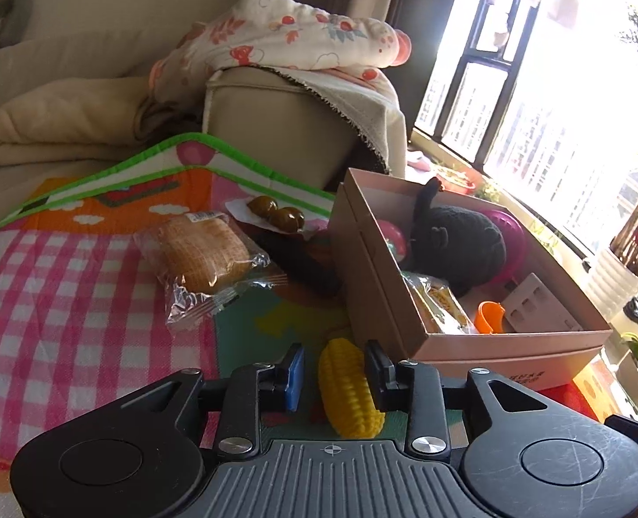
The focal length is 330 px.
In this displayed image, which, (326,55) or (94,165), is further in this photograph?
(94,165)

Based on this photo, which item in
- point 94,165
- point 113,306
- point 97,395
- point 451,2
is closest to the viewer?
point 97,395

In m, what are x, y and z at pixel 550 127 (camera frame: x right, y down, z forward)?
(1.685, -0.991, 1.830)

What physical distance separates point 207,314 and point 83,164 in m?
0.49

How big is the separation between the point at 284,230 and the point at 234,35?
32.4 cm

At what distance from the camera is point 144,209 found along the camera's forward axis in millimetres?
283

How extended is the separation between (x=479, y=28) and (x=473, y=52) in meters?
0.27

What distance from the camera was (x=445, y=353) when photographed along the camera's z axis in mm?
143

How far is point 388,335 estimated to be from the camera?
16.6 cm

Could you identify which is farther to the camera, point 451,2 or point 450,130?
point 450,130

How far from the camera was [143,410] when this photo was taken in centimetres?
6.4

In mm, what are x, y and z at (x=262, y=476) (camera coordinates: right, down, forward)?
(-11, 40, 50)

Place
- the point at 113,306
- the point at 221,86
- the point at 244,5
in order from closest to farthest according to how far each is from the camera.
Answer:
the point at 113,306, the point at 221,86, the point at 244,5

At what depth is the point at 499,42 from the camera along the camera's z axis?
1.93 meters

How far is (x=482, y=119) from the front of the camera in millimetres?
2444

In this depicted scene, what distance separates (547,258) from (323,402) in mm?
252

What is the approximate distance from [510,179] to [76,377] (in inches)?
108.55

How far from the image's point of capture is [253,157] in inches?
14.87

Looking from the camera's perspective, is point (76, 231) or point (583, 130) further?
point (583, 130)

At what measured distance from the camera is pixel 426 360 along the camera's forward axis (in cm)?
14.4

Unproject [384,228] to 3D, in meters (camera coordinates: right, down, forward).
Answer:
(0.058, -0.027, 0.284)

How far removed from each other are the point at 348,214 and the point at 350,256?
0.04 meters

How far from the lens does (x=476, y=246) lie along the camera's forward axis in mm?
253
